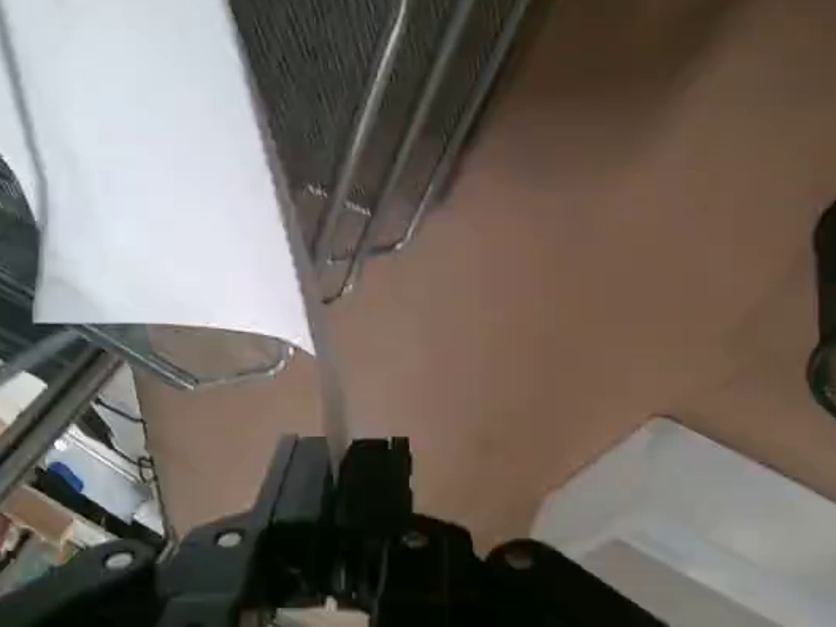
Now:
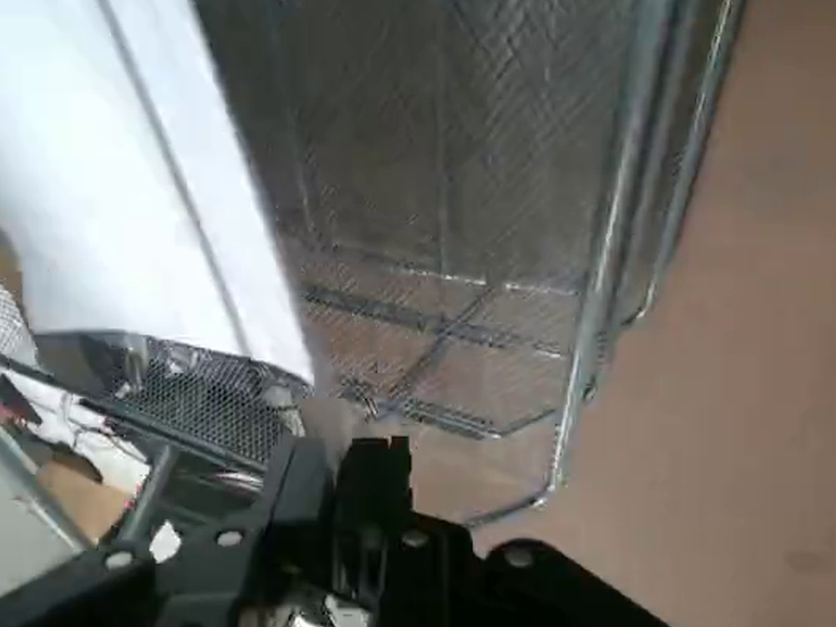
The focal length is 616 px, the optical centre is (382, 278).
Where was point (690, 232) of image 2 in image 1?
[460, 188]
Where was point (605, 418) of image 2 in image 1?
[370, 314]
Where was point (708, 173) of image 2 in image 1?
[481, 147]
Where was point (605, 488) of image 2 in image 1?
[359, 368]
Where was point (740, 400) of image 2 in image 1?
[468, 324]
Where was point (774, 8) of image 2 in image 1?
[552, 38]
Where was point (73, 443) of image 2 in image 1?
out of view
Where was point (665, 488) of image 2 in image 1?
[404, 377]
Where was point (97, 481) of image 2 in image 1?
out of view
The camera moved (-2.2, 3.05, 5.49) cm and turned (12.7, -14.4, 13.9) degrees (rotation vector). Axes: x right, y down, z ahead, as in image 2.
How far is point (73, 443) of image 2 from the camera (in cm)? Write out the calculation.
In image 1: out of view, so can't triangulate
Depth by eye ≈ 110.4 cm
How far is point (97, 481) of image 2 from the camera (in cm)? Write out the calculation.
In image 1: out of view, so can't triangulate
Depth by eye ≈ 119.2 cm
